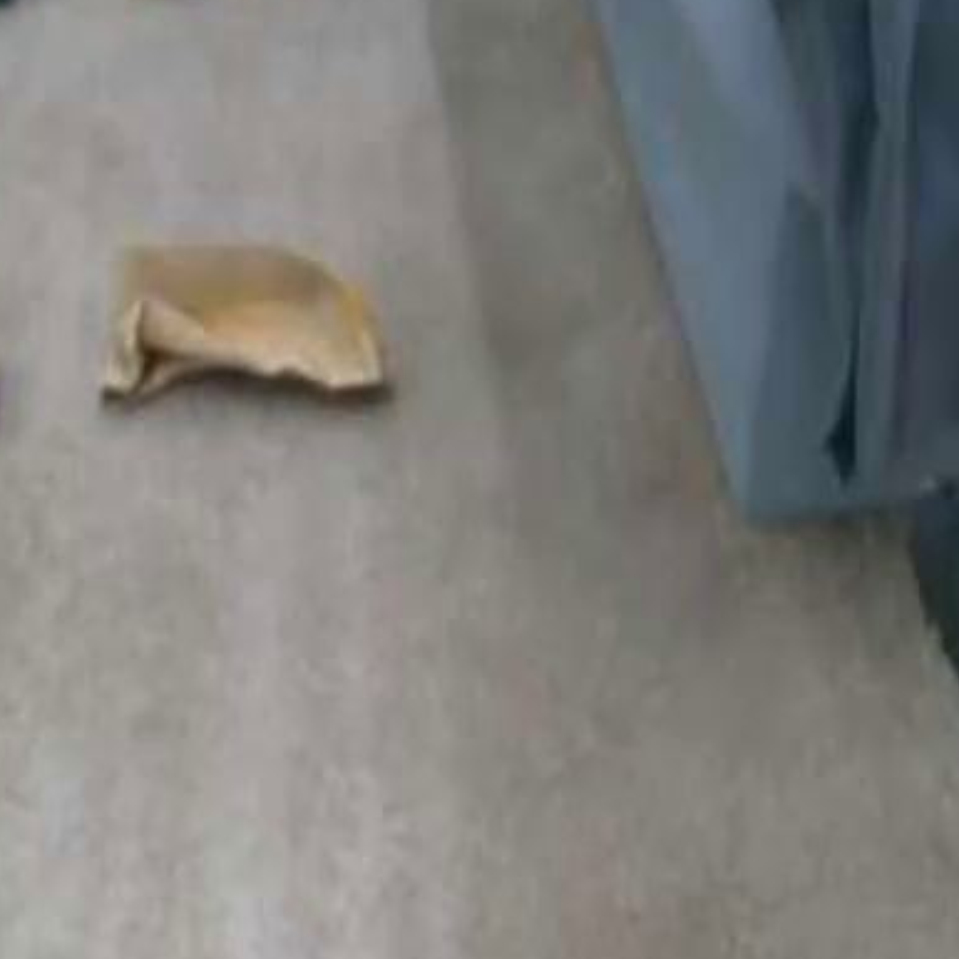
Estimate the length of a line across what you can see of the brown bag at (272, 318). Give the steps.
Actual span: about 15.9 cm
Opposite edges: (116, 322), (375, 316)
Apparent span = sqrt((375 - 116)^2 + (322 - 316)^2) = 259 px
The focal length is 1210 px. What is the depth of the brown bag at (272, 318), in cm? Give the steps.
Distance from the camera = focal length * actual span / apparent span = 1210 * 15.9 / 259 = 74.3 cm
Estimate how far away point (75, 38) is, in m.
1.030
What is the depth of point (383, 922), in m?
0.558
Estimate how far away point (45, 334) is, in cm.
82.1
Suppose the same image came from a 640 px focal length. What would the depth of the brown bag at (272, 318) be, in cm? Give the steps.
Distance from the camera = focal length * actual span / apparent span = 640 * 15.9 / 259 = 39.3 cm
